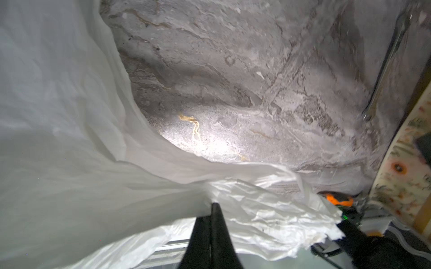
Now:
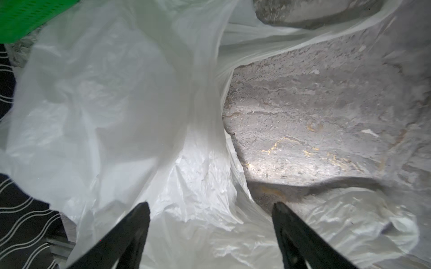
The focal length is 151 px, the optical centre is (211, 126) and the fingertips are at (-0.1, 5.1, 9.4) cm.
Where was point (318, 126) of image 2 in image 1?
[232, 61]
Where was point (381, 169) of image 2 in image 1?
[261, 104]
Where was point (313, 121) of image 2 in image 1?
[229, 56]
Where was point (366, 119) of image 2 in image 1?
[260, 63]
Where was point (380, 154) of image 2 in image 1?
[262, 92]
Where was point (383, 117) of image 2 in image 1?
[268, 65]
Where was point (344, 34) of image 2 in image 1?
out of view
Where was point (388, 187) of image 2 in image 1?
[262, 117]
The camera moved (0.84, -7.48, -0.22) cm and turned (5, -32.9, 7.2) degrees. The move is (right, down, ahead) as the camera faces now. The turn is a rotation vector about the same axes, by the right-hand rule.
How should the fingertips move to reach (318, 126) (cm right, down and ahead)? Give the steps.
Match in image 1: (232, 61)
Lens distortion: small
Corrected for the turn = (232, 61) rotated by (-5, 32.9, -7.2) degrees = (327, 52)
Parallax in y = 52 - 126 = -74 px
Pixels from centre = 52 - 126 = -74 px
Depth = (focal length * move down - pixels from centre * move ahead) / parallax = (151 * (-7.48) - (-74) * (-0.22)) / (-74) = (-1129.48 - 16.28) / (-74) = -1145.76 / (-74) = 15.5 cm
Right of the camera = (x - centre x) * depth / focal length = (318 - 211) * 15.5 / 151 = 11.0 cm
Down from the camera = (y - centre y) * depth / focal length = (126 - 126) * 15.5 / 151 = 0.0 cm
Offset = (right, down, depth) - fingertips = (11.0, 0.0, 15.5) - (-0.1, 5.1, 9.4) = (11.1, -5.1, 6.1) cm
Between the fingers? no
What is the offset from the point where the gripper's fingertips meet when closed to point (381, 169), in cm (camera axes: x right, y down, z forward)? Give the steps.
Match in image 1: (261, 104)
Lens distortion: small
Corrected for the turn = (261, 104) rotated by (-5, 32.9, -7.2) degrees = (392, 94)
Parallax in y = 94 - 169 = -75 px
Pixels from centre = 94 - 126 = -32 px
Depth = (focal length * move down - pixels from centre * move ahead) / parallax = (151 * (-7.48) - (-32) * (-0.22)) / (-75) = (-1129.48 - 7.04) / (-75) = -1136.52 / (-75) = 15.2 cm
Right of the camera ≈ 17.2 cm
Down from the camera ≈ 4.1 cm
Offset = (right, down, depth) - fingertips = (17.2, 4.1, 15.2) - (-0.1, 5.1, 9.4) = (17.3, -1.0, 5.8) cm
Between the fingers? no
